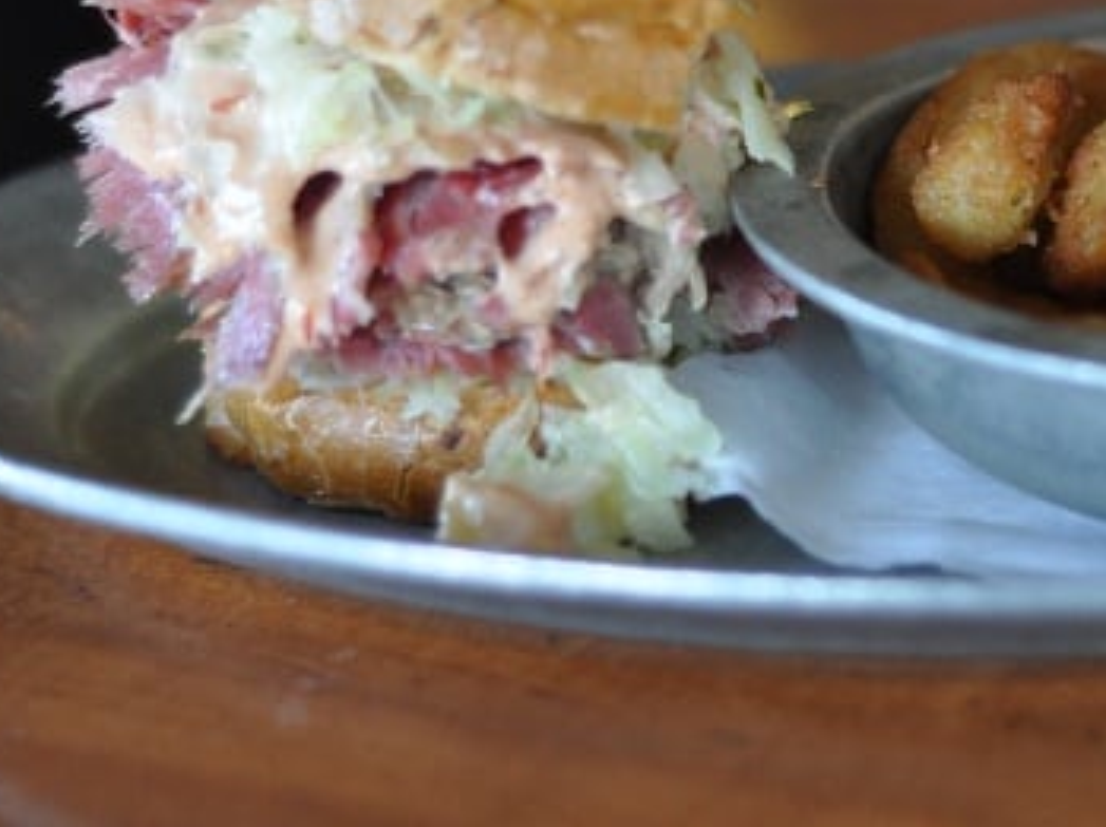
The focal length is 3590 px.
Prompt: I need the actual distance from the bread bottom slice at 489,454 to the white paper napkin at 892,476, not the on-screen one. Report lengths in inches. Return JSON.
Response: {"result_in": 2.6}

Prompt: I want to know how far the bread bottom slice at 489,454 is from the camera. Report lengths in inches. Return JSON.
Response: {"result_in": 22.3}

